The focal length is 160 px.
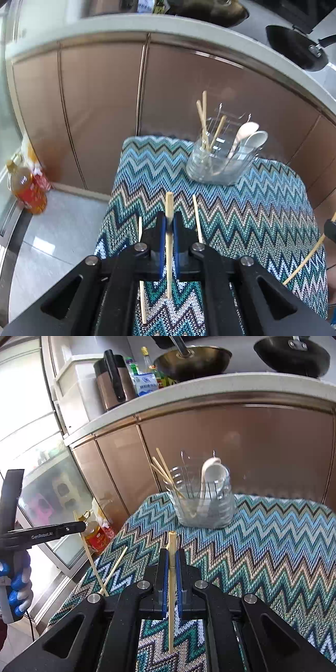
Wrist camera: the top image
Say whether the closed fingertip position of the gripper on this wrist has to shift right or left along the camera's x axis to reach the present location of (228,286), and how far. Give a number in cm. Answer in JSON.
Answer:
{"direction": "right", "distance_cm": 2.4}

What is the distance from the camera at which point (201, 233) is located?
28.1 cm

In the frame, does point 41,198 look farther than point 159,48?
Yes

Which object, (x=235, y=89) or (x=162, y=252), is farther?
(x=235, y=89)

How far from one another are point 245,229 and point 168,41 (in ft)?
1.49

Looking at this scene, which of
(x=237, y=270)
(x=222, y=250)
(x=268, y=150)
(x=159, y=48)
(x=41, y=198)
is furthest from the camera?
(x=41, y=198)

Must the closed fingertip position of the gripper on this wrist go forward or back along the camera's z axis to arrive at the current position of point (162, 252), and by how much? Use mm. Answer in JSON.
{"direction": "back", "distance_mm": 49}

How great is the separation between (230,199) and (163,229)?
0.950 feet

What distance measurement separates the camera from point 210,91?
360mm

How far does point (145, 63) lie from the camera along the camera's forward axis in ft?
1.06

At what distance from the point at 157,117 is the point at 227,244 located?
1.193ft

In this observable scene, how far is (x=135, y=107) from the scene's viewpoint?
1.353 feet

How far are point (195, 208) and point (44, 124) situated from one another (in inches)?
23.58

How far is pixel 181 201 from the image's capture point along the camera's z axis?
327 millimetres

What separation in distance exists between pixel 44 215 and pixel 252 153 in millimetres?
986

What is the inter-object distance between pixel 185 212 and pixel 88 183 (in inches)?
22.25

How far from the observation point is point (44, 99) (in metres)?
0.38

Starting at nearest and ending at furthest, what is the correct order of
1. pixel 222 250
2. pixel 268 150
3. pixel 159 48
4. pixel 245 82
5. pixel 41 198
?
pixel 222 250 → pixel 159 48 → pixel 245 82 → pixel 268 150 → pixel 41 198

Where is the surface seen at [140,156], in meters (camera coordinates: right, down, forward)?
(-0.069, -0.028, 0.387)

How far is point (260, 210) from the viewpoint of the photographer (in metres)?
0.33

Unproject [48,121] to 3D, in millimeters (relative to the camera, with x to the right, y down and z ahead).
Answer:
(-441, -174, 446)

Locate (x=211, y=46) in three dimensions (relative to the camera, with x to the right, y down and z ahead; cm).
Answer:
(9.8, -27.9, 27.5)

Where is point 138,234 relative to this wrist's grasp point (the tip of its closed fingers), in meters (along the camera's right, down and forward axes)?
(-0.054, 0.078, 0.134)

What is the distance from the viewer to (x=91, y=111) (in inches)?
16.62

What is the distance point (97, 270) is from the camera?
61mm

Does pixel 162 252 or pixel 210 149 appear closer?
pixel 162 252

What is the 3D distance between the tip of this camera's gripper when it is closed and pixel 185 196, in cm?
21.1
